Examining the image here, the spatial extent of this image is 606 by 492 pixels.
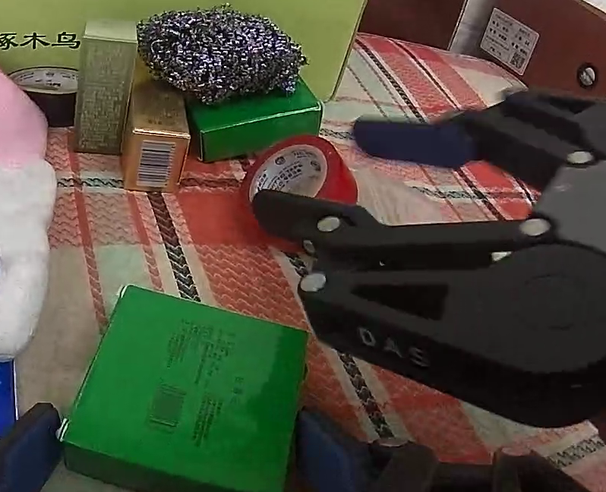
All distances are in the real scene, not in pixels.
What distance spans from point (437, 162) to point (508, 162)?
28 millimetres

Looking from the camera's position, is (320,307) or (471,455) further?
(471,455)

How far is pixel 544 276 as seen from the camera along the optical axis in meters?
0.124

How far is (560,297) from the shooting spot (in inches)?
4.65

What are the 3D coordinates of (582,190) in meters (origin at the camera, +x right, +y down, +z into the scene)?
(0.080, -0.016, 0.146)

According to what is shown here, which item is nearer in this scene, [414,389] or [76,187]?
[414,389]

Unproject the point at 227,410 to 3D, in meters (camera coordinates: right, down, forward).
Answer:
(-0.019, 0.043, 0.143)

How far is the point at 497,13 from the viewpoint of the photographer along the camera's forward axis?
0.548 metres

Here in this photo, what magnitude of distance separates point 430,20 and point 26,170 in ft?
1.484

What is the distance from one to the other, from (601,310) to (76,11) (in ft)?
0.823

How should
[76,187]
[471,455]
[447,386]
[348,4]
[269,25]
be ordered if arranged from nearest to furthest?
[447,386] → [471,455] → [76,187] → [269,25] → [348,4]

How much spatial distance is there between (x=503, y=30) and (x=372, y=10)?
0.159 meters

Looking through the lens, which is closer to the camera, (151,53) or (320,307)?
(320,307)

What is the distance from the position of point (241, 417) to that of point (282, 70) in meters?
0.170

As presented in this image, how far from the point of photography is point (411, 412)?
19.2 cm

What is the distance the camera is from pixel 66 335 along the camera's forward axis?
0.168 m

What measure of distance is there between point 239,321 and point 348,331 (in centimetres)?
3.8

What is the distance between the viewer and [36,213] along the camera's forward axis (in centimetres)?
16.9

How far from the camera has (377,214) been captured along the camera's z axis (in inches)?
10.96

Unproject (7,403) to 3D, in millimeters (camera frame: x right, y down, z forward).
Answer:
(-75, 41, 127)

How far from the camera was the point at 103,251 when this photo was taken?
0.655 ft

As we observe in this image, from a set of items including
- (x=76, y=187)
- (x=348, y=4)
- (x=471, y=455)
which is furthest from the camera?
(x=348, y=4)

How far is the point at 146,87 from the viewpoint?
240mm
